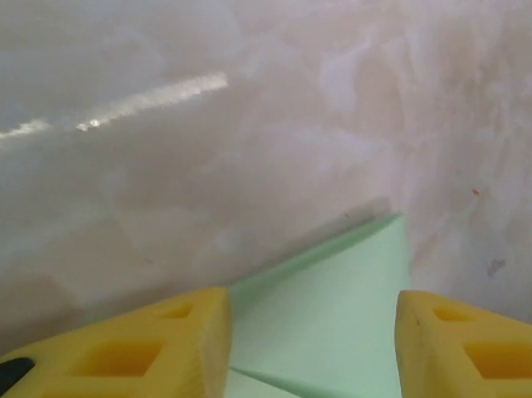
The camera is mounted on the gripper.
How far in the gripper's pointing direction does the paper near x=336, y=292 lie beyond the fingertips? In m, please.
Along the tool axis, the paper near x=336, y=292 sits beyond the tool tip by 0.02m.
